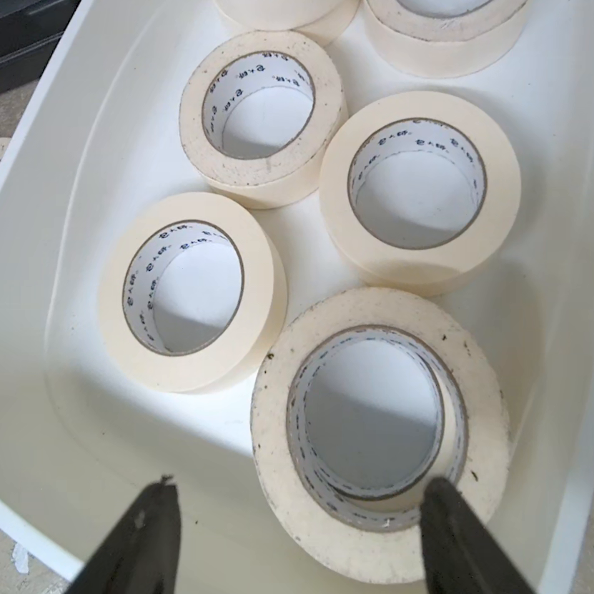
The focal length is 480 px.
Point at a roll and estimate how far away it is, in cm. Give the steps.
Location: (490, 422)
Edges: (279, 521), (476, 342)
Apparent size = √((476 − 279)² + (521 − 342)²) = 266 px
Real size ≈ 11.4 cm
Distance from the camera = focal length × real size ÷ apparent size = 480 × 11.4 ÷ 266 = 20.6 cm
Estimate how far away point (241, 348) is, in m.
0.274
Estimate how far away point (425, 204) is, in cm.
31.8
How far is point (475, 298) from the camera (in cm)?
29.1
